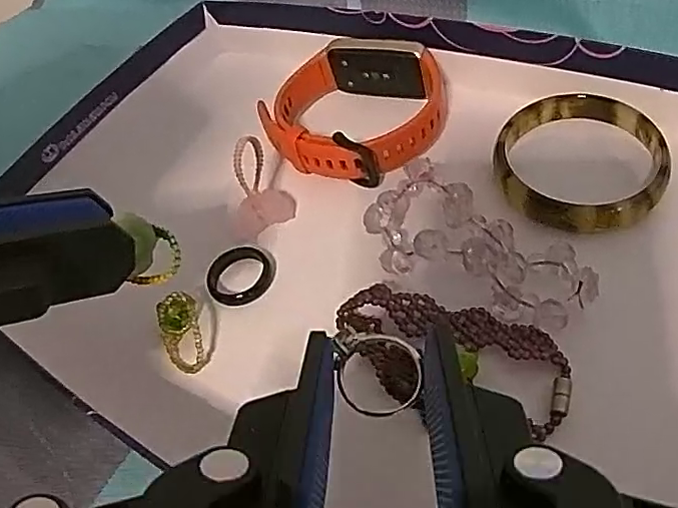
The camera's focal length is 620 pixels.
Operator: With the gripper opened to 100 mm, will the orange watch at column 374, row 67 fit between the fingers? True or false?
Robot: true
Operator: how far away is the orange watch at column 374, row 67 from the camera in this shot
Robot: The camera sees the orange watch at column 374, row 67 at a depth of 243 mm.
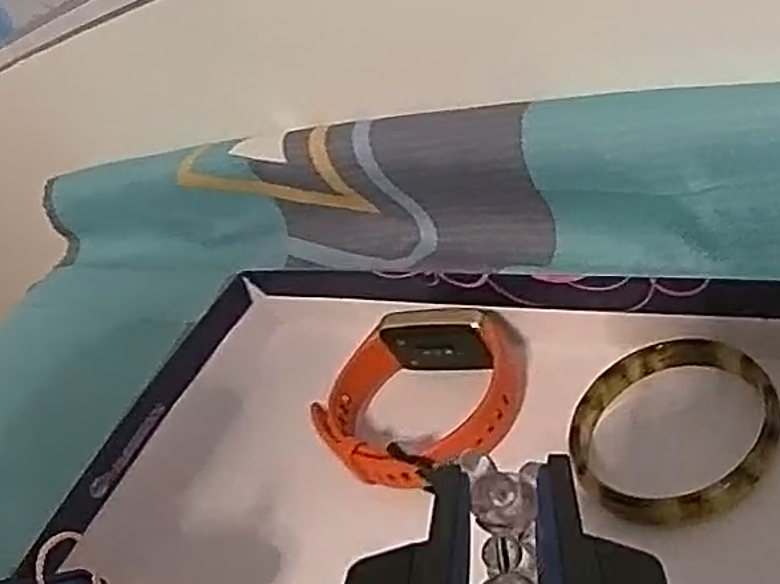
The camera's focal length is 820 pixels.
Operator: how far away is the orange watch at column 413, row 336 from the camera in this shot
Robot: The camera sees the orange watch at column 413, row 336 at a depth of 280 mm.
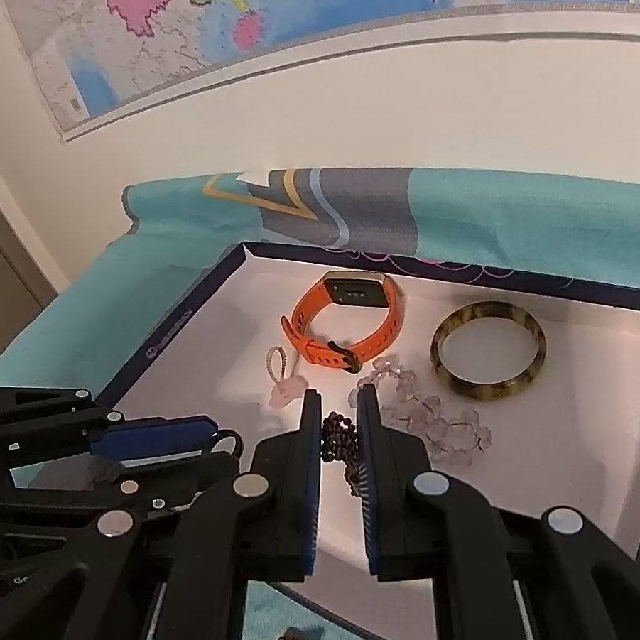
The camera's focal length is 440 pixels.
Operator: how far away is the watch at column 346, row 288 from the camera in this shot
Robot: The camera sees the watch at column 346, row 288 at a depth of 270 mm.
